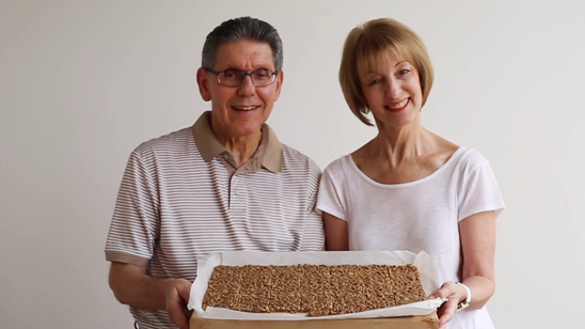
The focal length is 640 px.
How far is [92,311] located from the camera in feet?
9.85

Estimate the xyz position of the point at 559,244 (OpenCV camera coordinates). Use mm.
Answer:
(1282, 381, 3037)

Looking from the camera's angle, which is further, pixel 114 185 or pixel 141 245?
pixel 114 185

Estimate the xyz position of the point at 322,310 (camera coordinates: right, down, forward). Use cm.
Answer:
(7, 34, 147)

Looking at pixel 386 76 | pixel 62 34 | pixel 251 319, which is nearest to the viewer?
pixel 251 319

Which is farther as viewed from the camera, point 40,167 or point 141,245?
point 40,167

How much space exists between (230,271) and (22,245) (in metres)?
1.68

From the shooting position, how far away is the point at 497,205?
70.1 inches

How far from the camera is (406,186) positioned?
185cm

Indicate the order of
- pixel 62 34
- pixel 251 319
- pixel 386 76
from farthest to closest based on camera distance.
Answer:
1. pixel 62 34
2. pixel 386 76
3. pixel 251 319

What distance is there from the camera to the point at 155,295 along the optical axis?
1.72m

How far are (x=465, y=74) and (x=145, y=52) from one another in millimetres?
1514

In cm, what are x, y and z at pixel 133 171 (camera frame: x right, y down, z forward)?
(-47, 2, 188)

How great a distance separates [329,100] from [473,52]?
0.73 metres

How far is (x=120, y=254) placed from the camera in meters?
1.84

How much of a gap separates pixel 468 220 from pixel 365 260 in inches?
12.2

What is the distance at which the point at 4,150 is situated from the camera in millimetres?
2989

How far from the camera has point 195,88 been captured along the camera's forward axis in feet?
9.84

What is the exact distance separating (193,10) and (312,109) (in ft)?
2.37

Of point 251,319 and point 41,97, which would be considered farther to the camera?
point 41,97

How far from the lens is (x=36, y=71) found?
2.98m

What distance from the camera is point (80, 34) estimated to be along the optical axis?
9.76 ft

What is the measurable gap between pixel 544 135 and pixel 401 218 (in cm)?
152
